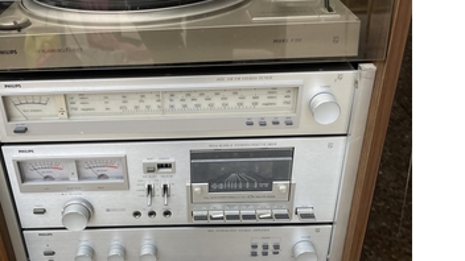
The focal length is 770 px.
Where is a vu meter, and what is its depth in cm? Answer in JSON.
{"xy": [71, 173], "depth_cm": 92.5}
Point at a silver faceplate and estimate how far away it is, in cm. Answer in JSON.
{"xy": [159, 100], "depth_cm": 86.9}
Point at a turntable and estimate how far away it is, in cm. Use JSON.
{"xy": [169, 1], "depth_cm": 83.5}
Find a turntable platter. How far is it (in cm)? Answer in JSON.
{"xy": [138, 7], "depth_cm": 83.3}
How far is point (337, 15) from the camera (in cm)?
81.7
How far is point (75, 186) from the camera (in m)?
0.93
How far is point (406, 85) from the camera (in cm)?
82.7
